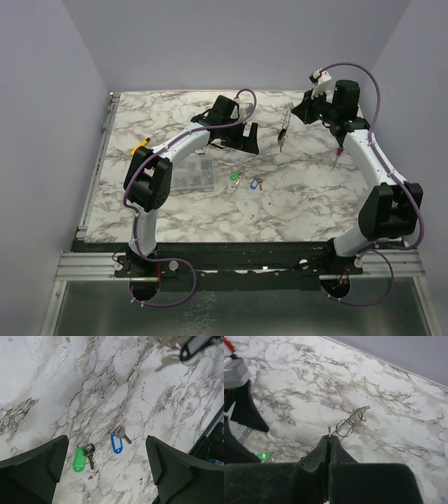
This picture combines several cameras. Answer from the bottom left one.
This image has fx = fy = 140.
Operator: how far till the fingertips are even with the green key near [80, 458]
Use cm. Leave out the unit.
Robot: 2.7
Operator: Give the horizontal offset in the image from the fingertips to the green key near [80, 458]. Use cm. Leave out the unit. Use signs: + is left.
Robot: +5.2
